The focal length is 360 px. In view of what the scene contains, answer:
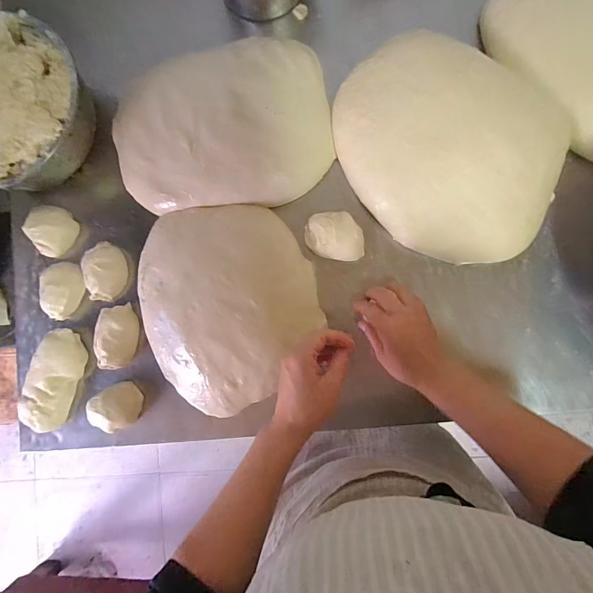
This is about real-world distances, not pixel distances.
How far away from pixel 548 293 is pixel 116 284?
0.611 metres

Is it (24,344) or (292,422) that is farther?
(24,344)

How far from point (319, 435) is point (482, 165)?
50.9 cm

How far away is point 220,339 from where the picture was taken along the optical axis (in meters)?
0.458

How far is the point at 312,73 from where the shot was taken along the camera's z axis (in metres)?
0.505

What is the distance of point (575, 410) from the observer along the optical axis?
0.467 metres

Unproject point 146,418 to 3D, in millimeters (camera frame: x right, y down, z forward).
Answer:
(-220, 178, 520)

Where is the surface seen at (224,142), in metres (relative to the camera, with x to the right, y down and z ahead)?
(-0.098, -0.210, 0.484)

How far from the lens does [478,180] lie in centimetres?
45.1

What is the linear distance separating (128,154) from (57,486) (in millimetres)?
1468

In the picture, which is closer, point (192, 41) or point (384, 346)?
point (384, 346)

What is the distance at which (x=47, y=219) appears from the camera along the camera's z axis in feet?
1.769

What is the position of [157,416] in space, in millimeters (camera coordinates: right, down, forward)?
(-205, 176, 523)

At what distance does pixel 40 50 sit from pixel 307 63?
36.8cm

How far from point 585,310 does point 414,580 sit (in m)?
0.445

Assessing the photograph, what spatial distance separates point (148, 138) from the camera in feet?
1.629

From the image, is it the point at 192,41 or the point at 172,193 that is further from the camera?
the point at 192,41

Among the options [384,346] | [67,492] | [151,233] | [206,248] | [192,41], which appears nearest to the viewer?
[384,346]

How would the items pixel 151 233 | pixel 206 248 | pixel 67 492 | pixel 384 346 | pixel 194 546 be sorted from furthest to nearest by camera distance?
pixel 67 492 > pixel 151 233 > pixel 206 248 > pixel 384 346 > pixel 194 546

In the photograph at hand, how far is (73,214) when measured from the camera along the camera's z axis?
561mm

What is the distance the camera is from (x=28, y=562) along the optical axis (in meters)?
1.428

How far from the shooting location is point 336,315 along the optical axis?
1.692 feet

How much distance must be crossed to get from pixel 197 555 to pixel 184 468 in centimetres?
125.6
